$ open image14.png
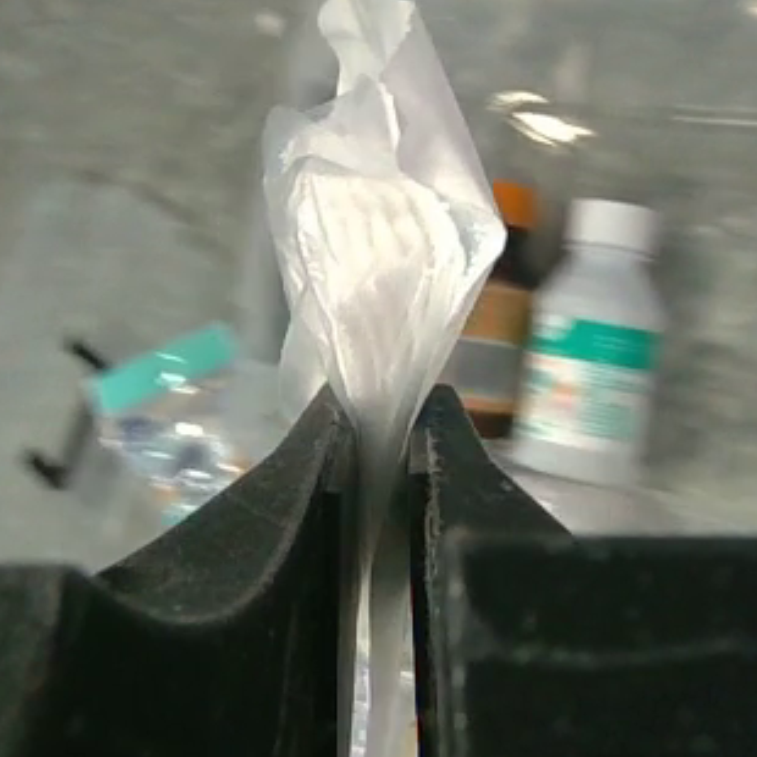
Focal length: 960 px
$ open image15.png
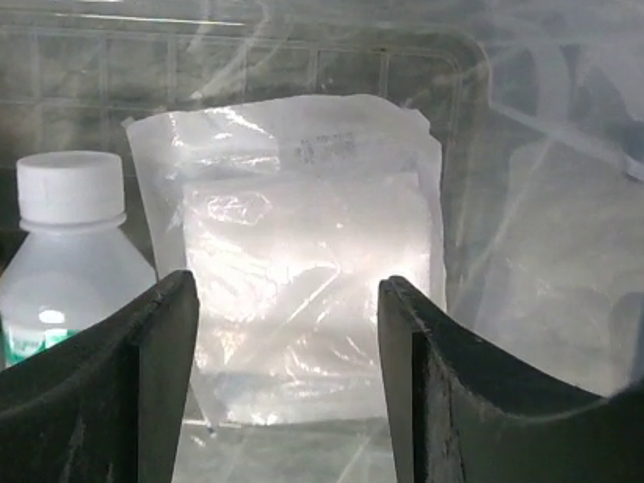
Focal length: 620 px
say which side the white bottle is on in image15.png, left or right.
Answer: left
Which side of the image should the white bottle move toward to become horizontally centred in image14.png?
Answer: left
